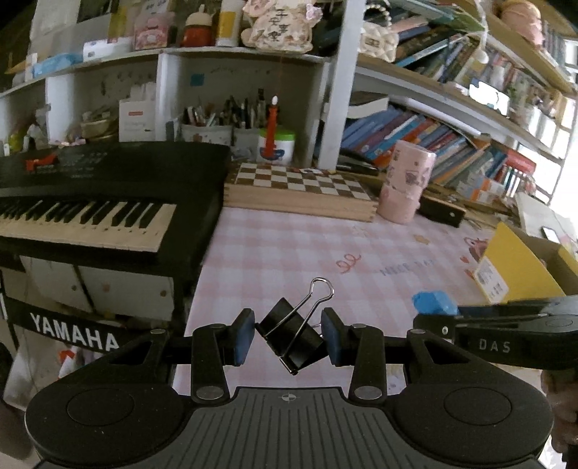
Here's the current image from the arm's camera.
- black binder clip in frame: yes
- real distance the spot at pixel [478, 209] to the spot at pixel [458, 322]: 76 cm
